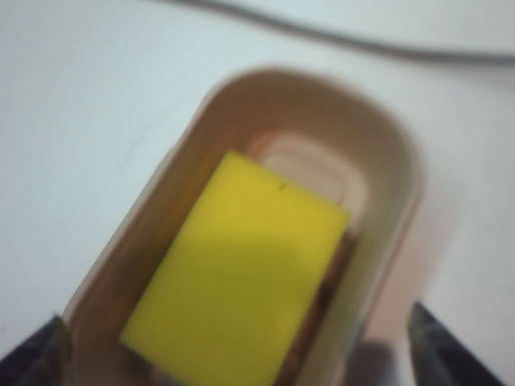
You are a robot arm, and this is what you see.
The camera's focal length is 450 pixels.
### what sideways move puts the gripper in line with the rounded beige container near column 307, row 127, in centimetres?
right by 2.3 centimetres

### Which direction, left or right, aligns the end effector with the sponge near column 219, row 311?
left

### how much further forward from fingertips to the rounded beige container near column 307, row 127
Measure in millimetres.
168 millimetres

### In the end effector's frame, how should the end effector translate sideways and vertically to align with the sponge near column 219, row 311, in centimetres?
left by 1.9 centimetres; down by 8.5 centimetres

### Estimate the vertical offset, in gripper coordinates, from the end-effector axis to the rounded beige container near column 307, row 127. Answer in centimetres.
down by 3.7 centimetres

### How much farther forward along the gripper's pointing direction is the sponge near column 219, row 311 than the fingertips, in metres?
0.079 metres

